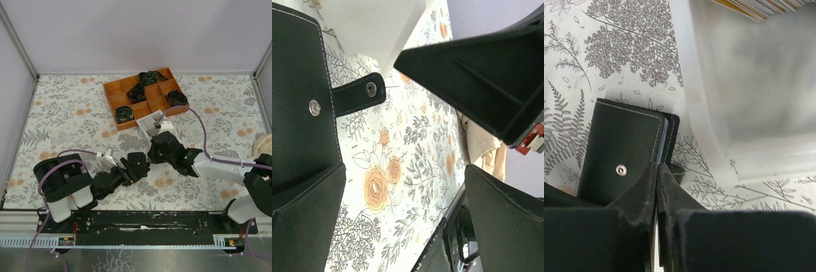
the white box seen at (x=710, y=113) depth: 0.127 metres
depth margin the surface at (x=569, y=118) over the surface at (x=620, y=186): 0.038 metres
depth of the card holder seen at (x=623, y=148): 0.201 metres
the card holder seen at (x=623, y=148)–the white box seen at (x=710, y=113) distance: 0.100 metres
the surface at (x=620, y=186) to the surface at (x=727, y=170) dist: 0.094 metres
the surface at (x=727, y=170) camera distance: 0.153 metres
